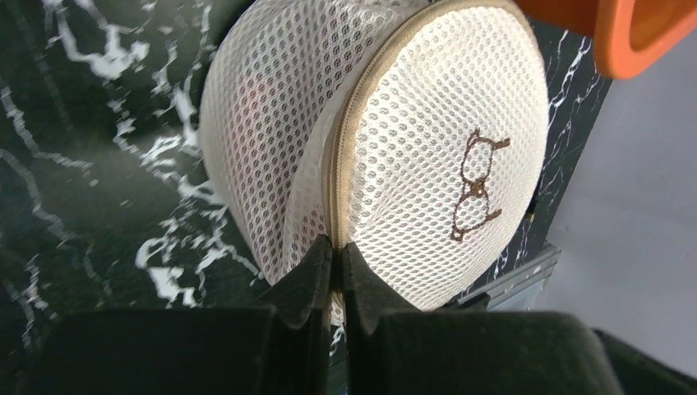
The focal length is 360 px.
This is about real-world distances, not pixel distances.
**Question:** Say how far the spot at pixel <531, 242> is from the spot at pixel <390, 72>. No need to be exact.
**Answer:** 51 cm.

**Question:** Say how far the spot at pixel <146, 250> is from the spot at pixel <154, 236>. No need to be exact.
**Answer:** 1 cm.

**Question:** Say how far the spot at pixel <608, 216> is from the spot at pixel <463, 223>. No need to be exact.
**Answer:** 49 cm.

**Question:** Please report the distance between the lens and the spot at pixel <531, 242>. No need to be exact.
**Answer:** 54 cm.

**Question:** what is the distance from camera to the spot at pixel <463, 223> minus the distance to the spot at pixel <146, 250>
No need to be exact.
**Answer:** -4 cm.

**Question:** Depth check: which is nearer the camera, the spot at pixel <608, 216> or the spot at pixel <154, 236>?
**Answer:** The spot at pixel <154, 236>.

